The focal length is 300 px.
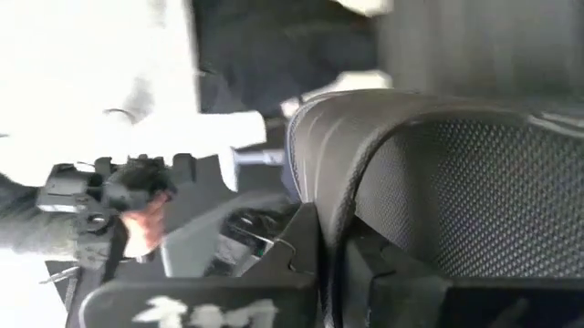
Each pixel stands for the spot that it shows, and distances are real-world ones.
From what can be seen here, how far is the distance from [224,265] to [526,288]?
17.60 inches

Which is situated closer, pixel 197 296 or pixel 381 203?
pixel 197 296

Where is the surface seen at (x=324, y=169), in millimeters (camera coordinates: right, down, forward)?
(11, 1, 102)

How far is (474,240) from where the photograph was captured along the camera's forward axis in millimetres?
128

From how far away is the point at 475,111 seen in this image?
83 millimetres

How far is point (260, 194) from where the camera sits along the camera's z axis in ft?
4.50

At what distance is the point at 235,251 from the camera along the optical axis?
433 millimetres

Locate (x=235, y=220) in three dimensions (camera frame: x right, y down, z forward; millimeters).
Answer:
(-87, 83, 447)

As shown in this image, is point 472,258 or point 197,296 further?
point 472,258

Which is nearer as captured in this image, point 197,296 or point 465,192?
point 197,296

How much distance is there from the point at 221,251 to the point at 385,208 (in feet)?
1.09

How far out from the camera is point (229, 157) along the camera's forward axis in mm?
1237

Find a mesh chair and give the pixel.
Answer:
[456, 183]

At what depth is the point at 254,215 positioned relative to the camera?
0.46m

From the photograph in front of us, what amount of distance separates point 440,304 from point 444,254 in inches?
4.65

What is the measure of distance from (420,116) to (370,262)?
0.04m

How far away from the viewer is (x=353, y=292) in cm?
7.0

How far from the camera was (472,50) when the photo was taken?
0.20 m
